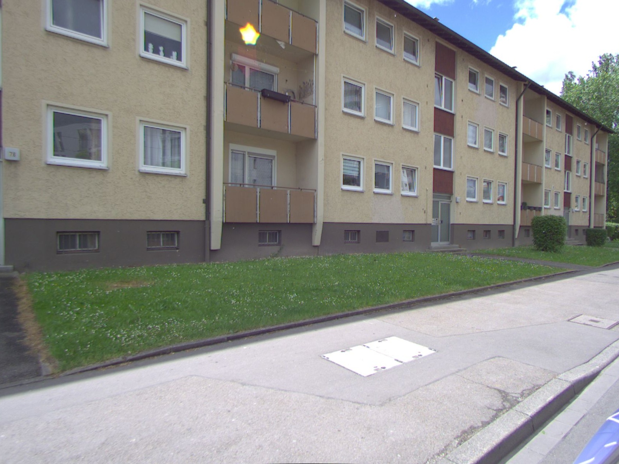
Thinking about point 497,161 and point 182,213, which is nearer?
point 182,213

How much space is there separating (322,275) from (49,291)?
477cm

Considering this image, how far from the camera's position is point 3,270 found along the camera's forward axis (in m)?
7.81

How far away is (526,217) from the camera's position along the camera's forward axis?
2367 centimetres

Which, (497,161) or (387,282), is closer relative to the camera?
(387,282)

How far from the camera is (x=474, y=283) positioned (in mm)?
8392

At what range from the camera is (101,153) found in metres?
9.05

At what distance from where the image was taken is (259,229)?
11769mm

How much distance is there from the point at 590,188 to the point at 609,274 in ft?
83.9

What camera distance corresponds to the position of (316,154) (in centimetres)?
1298

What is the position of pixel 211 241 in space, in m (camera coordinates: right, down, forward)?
(-2.72, 0.24, 10.73)

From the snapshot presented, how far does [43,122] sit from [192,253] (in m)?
4.38

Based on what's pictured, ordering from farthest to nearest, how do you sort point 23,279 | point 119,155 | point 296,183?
point 296,183
point 119,155
point 23,279

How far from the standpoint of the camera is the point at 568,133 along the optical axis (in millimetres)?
28386

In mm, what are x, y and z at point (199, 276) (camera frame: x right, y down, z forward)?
(-2149, 836, 7573)

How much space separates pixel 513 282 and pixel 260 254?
6.95 m

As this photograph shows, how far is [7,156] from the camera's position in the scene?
7.85m

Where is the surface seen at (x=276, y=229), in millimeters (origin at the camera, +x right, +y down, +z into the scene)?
(-1066, -80, 12328)

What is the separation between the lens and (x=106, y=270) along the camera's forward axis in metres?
7.85

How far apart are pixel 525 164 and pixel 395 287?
20209 mm

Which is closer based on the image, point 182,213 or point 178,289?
point 178,289

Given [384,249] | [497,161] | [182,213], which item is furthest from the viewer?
[497,161]

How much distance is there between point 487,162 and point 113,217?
18.6 m
